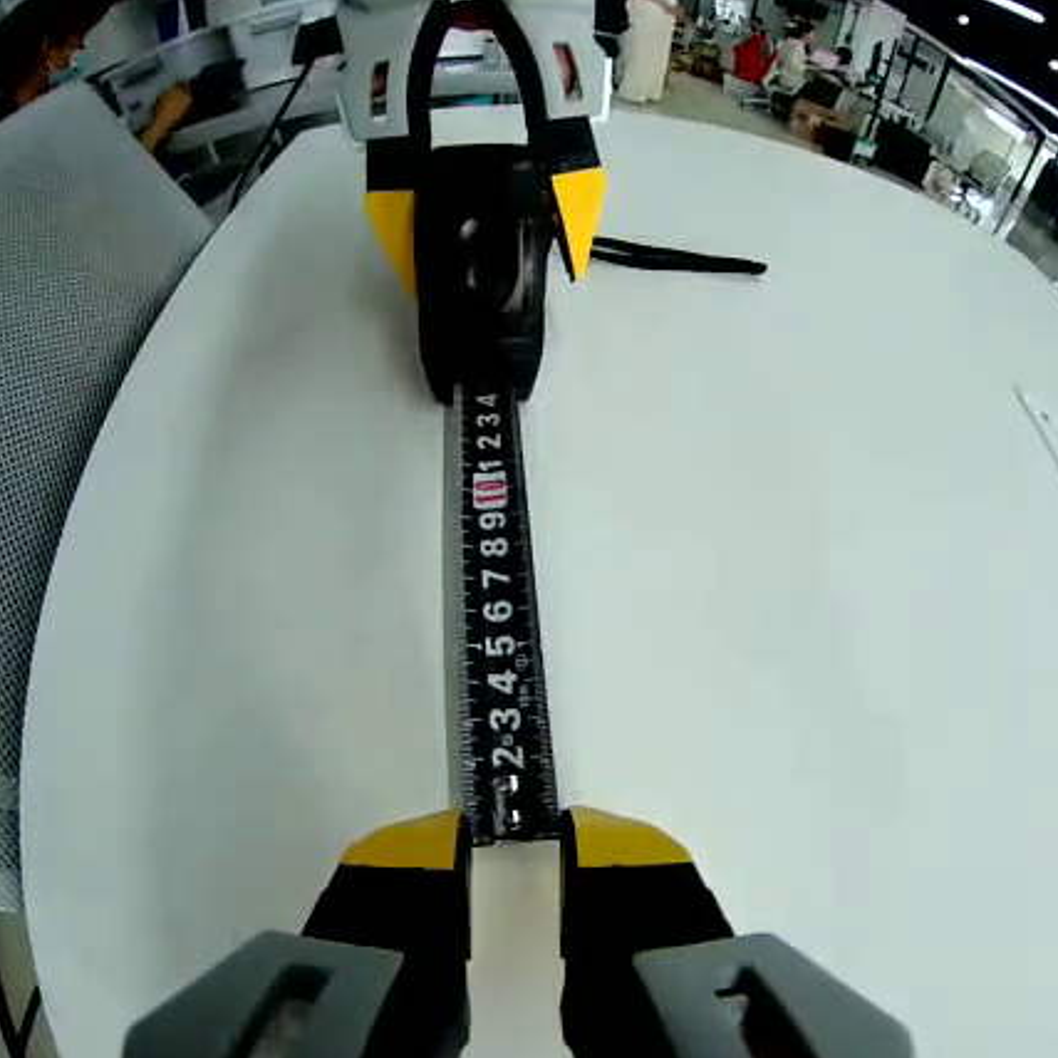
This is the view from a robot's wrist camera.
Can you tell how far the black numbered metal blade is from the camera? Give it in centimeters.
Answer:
Around 12.9 cm
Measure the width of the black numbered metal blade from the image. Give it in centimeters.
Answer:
Around 2.4 cm
